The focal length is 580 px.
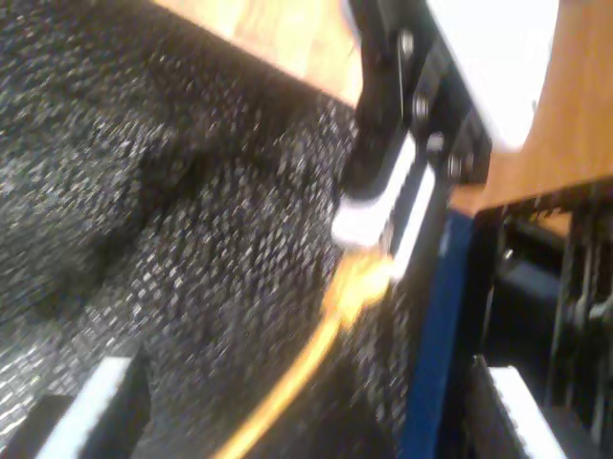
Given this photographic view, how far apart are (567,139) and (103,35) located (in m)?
1.93

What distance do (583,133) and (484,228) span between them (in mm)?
1669

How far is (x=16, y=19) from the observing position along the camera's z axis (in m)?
0.42

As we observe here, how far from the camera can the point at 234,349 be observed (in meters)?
0.48

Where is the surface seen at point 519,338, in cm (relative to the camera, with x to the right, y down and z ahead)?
(22.4, 12.1, 63.8)

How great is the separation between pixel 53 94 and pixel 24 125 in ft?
0.10

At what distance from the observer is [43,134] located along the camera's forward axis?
1.382ft

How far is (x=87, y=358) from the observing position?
42.0 cm

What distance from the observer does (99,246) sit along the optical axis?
43.2cm

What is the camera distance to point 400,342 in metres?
0.56

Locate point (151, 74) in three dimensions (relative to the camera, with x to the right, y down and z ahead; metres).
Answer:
(-0.128, -0.122, 0.464)

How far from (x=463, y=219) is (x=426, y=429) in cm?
22.8

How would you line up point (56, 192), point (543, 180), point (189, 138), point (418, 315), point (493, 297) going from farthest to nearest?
point (543, 180) > point (493, 297) > point (418, 315) > point (189, 138) > point (56, 192)

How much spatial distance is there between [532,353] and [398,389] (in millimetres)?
181

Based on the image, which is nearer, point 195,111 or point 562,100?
point 195,111

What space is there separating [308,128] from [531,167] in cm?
157.2

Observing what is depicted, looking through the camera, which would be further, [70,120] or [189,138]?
[189,138]

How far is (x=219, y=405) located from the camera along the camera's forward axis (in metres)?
0.47

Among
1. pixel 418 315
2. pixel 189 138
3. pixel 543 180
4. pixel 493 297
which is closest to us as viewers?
pixel 189 138

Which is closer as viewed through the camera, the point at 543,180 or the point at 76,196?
the point at 76,196

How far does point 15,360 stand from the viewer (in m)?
0.40

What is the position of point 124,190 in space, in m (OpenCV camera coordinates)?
(-0.144, -0.028, 0.444)

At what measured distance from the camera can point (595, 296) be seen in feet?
1.61
